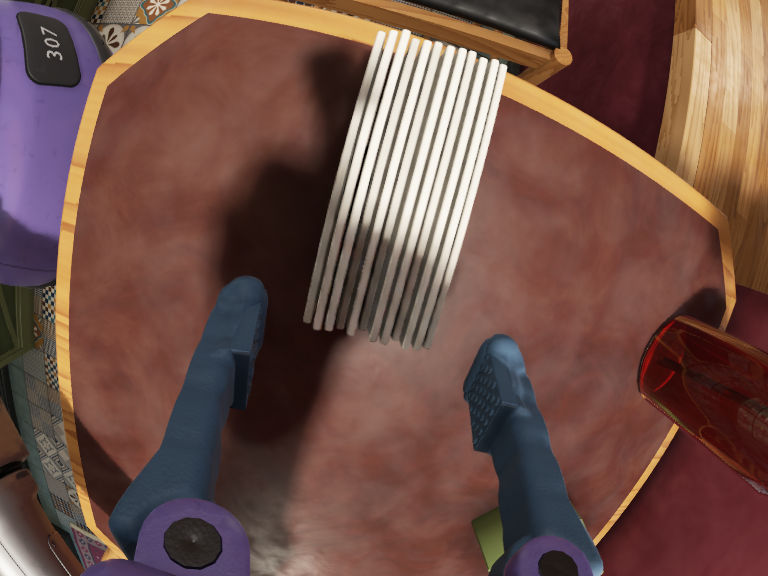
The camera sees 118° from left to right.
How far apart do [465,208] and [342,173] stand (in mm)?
47

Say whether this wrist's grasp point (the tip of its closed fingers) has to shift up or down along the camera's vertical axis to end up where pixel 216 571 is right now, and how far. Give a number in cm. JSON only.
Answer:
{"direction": "down", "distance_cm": 2.1}

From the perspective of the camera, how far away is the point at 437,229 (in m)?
0.134

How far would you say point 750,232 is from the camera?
1.360 feet

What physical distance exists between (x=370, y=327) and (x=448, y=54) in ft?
0.358

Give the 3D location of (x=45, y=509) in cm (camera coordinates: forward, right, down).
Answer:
(159.4, -251.1, 164.3)

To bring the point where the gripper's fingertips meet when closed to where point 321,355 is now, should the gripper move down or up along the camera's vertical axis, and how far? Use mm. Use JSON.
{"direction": "down", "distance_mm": 23}

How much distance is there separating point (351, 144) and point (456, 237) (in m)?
0.052

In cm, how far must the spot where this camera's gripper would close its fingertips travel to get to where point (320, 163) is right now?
12.1

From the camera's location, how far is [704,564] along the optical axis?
0.633 ft

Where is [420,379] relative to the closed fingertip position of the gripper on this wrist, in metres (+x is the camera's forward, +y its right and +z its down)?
(0.110, 0.029, 0.041)

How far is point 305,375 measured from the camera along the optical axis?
23.7 centimetres

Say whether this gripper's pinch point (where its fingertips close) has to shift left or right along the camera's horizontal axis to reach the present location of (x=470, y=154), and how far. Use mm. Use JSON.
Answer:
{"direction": "right", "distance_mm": 36}

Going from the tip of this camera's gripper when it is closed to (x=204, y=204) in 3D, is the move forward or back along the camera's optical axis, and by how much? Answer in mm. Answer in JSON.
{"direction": "forward", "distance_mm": 71}

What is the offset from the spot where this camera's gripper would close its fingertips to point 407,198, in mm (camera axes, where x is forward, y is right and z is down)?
(-4, 13, -52)

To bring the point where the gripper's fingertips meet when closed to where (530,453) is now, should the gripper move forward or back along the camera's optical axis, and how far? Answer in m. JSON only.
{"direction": "back", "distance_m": 0.048}

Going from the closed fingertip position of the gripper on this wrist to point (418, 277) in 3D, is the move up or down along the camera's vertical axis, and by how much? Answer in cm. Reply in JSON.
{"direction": "up", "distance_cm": 2.4}

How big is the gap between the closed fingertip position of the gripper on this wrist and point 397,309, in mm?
16

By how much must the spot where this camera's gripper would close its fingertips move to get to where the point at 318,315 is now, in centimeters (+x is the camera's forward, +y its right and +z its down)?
(0.4, -2.0, -1.0)

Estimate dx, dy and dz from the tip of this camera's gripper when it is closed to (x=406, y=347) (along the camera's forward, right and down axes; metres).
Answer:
(0.010, 0.013, 0.003)
